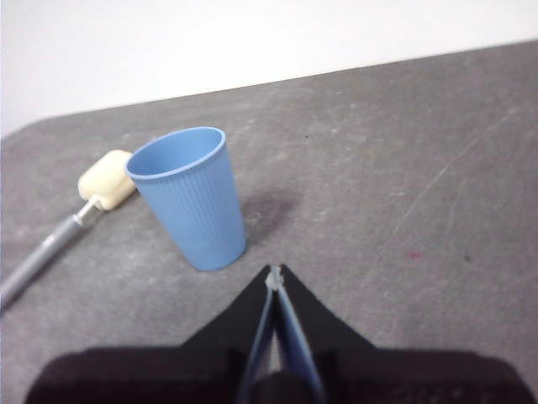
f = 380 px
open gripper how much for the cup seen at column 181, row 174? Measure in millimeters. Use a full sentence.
The real width of the cup seen at column 181, row 174 is roughly 66 millimeters.
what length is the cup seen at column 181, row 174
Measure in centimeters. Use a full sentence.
The maximum extent of the cup seen at column 181, row 174 is roughly 12.0 centimeters.
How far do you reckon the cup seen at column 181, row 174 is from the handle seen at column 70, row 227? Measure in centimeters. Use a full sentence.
The distance of the cup seen at column 181, row 174 from the handle seen at column 70, row 227 is about 22.8 centimeters.
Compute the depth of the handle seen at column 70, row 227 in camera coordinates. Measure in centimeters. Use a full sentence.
The handle seen at column 70, row 227 has a depth from the camera of 41.8 centimeters.
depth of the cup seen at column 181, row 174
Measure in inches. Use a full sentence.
From where the picture was taken, the cup seen at column 181, row 174 is about 10.4 inches away.
